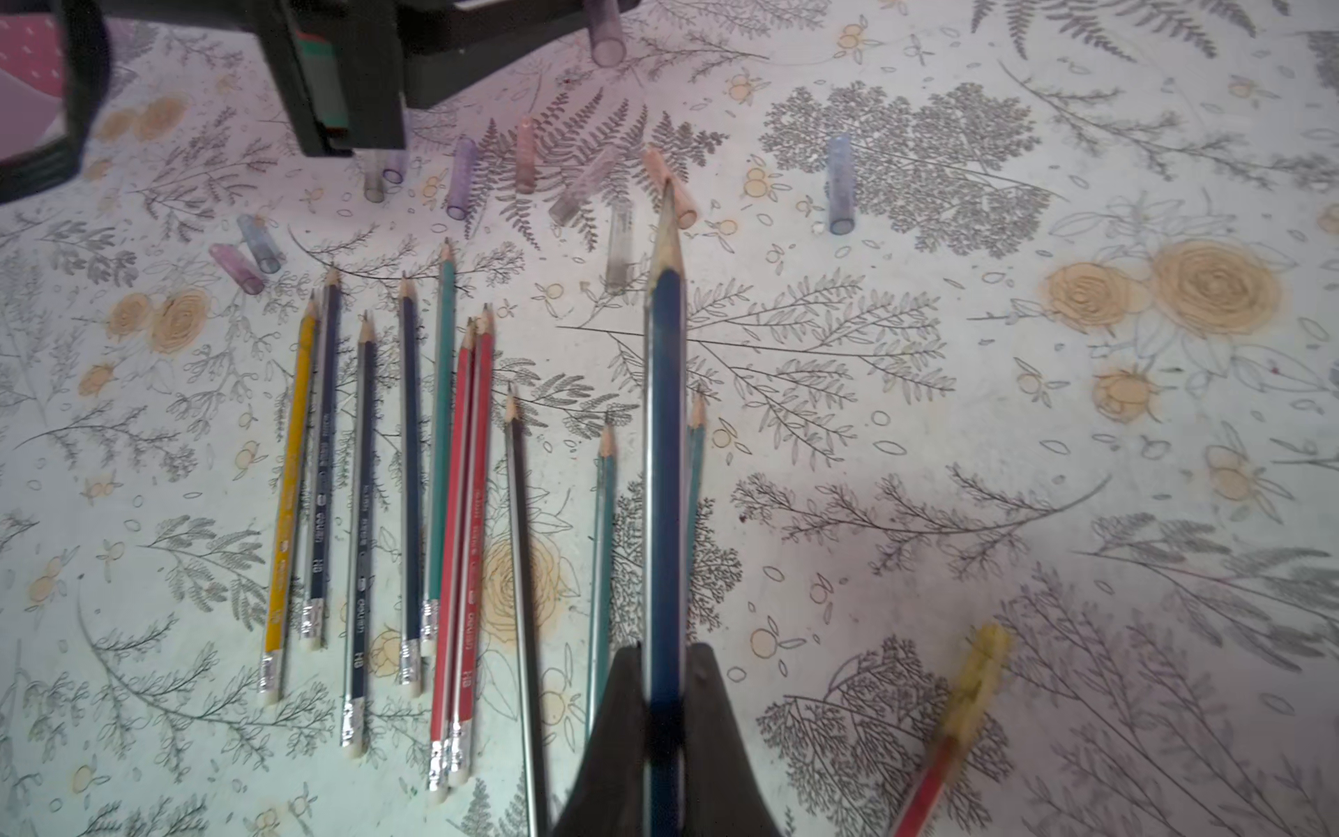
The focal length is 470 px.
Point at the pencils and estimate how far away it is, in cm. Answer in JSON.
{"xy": [410, 471], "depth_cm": 20.8}
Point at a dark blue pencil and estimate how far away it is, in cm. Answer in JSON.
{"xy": [666, 435], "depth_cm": 9.0}
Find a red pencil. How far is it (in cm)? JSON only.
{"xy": [935, 768], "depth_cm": 14.8}
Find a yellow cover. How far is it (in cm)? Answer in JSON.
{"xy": [982, 669], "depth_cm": 15.3}
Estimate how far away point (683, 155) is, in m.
0.244
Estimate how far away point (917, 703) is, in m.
0.154
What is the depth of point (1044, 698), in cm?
14.9
